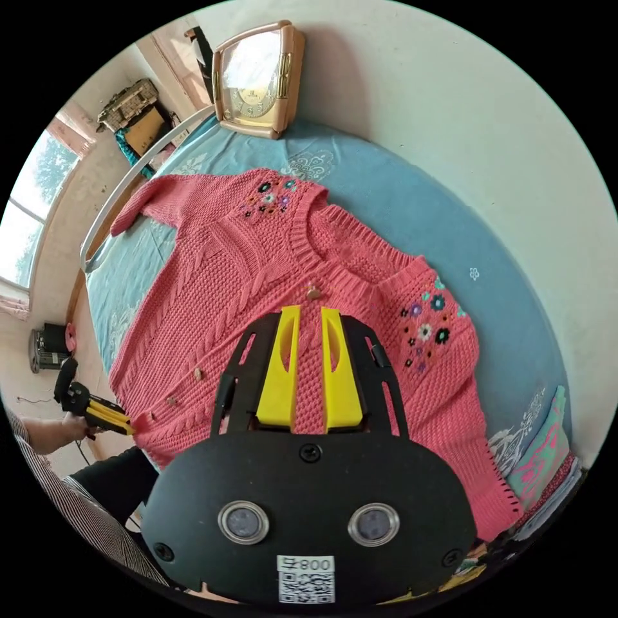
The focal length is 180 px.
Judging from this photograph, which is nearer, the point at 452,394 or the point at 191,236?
the point at 452,394

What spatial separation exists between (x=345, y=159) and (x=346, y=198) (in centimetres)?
9.8

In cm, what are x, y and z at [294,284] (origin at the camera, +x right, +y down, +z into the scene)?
(-2.1, -3.7, 21.9)

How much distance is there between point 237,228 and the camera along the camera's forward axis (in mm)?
239

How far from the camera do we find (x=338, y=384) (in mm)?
71

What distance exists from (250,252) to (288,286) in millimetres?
80

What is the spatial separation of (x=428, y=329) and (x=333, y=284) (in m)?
0.126

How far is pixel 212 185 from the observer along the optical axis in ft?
0.877

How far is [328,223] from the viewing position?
0.710 feet

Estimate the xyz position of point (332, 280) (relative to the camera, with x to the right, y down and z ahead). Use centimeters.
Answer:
(2.6, -4.2, 21.6)

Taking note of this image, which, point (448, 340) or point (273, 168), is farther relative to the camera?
point (273, 168)

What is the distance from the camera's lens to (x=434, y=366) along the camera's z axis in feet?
0.579

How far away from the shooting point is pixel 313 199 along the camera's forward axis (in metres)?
0.215

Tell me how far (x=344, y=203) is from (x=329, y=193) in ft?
0.102

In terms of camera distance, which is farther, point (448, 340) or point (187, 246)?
point (187, 246)

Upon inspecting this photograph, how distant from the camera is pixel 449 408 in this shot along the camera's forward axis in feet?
0.539

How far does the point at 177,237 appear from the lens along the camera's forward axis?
240 mm

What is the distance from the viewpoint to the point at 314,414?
198 mm

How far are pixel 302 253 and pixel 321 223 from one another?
5.1cm

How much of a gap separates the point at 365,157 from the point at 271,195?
18.5 centimetres

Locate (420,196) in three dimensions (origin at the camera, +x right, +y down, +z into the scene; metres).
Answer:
(0.172, -0.187, 0.218)
